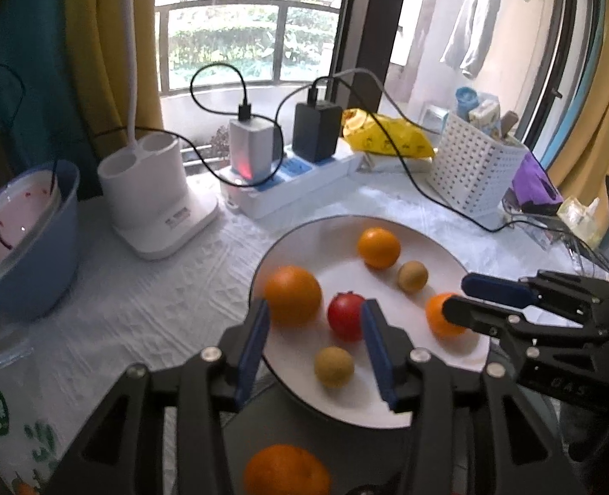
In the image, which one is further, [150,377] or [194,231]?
[194,231]

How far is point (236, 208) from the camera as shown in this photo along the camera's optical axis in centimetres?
25.9

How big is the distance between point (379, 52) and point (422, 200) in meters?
0.23

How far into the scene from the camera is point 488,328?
0.11 m

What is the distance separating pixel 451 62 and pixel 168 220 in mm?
1721

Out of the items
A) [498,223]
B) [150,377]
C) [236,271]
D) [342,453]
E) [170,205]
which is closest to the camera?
[150,377]

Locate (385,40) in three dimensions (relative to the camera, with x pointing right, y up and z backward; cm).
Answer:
(11.7, 30.6, -28.1)

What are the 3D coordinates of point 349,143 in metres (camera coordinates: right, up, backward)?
(0.059, 0.137, -0.321)

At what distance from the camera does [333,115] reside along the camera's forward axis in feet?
0.85

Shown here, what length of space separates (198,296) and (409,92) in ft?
7.22

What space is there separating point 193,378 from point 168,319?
0.12m

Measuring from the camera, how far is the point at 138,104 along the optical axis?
0.19 metres

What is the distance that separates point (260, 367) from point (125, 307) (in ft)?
0.38

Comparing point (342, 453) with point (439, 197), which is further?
point (439, 197)

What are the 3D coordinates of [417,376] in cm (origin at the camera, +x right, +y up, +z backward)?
(3.5, -4.1, -6.9)

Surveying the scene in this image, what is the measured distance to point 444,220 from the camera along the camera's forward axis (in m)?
0.28

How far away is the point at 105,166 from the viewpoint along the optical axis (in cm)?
17.4

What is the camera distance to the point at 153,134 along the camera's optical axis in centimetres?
21.4

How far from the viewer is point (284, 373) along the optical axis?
5.06 inches

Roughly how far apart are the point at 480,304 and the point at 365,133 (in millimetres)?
261

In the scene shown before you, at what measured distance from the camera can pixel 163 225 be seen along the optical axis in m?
0.22

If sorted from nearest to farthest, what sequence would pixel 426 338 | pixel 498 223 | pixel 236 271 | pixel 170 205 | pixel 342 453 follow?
pixel 342 453 < pixel 426 338 < pixel 236 271 < pixel 170 205 < pixel 498 223

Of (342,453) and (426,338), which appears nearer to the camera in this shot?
(342,453)
